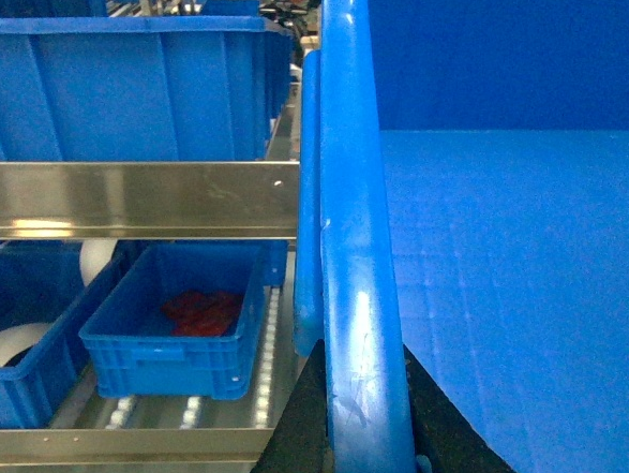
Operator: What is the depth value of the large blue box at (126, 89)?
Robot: 0.473 m, roughly.
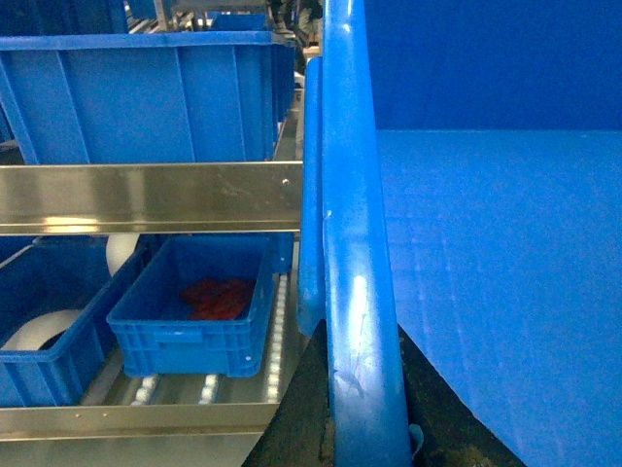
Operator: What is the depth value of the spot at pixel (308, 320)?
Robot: 0.096 m, roughly.
